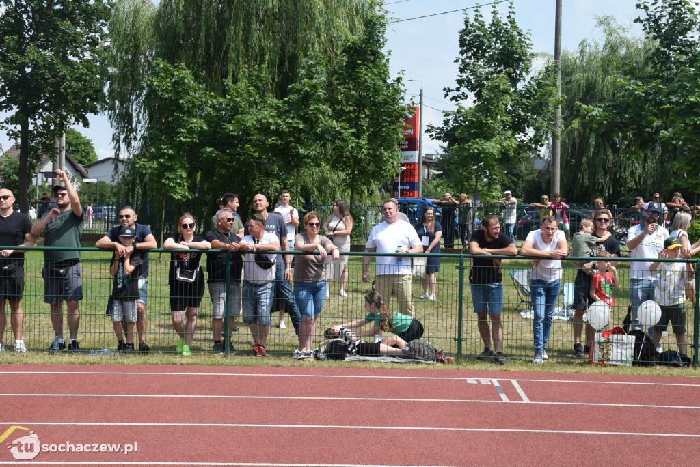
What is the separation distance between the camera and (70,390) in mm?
7172

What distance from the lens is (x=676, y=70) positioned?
65.4 feet

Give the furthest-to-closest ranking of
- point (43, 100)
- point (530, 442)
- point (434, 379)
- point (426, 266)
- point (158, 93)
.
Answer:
point (43, 100) > point (158, 93) > point (426, 266) > point (434, 379) > point (530, 442)

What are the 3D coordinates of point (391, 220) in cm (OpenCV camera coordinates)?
(57, -17, 981)

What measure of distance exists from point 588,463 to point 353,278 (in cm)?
426

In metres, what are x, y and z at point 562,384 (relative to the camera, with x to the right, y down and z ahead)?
(2.36, 1.67, 7.92)

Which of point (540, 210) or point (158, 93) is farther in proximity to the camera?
point (540, 210)

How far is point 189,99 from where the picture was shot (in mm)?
19531

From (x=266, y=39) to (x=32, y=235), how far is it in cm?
1534

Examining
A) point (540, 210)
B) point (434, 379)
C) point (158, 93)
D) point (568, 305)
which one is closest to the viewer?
point (434, 379)

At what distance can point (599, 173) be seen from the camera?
31.7 metres

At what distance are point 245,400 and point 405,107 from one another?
45.1 feet

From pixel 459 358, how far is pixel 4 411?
519cm

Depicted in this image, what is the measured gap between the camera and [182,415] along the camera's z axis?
251 inches

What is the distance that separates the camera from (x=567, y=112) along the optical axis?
33938 millimetres

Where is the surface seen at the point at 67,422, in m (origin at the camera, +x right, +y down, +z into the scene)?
(-2.41, 1.61, 6.07)

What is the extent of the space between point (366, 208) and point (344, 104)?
4546 millimetres

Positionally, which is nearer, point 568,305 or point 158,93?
point 568,305

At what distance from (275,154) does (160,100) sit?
12.3 feet

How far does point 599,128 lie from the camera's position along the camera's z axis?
19672mm

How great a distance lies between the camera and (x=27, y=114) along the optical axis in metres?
34.3

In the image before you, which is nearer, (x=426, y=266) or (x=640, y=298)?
(x=640, y=298)

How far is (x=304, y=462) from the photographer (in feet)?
17.1
